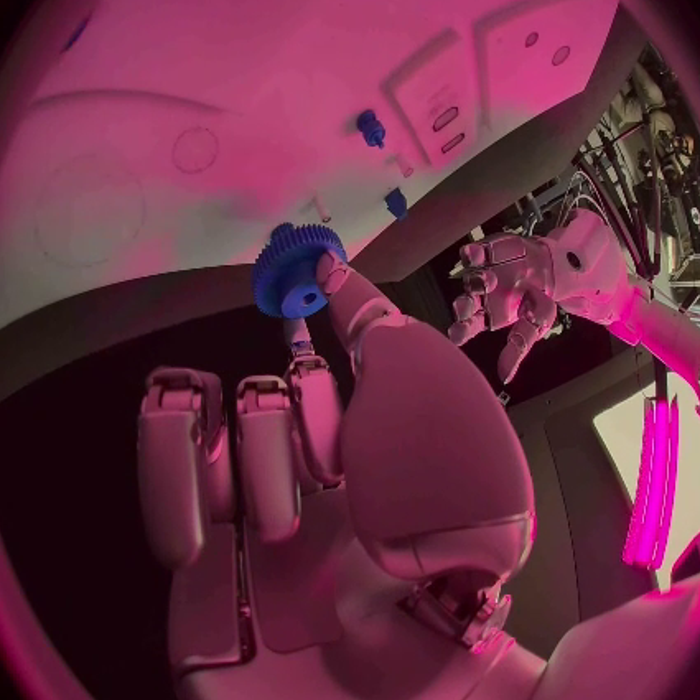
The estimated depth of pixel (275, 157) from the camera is 11.0 centimeters.
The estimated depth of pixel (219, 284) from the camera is 19.6 centimeters.
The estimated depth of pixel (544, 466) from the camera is 145.0 centimeters.
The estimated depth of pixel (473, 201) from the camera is 35.0 centimeters.
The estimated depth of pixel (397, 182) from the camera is 19.6 centimeters.
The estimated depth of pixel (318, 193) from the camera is 16.1 centimeters.
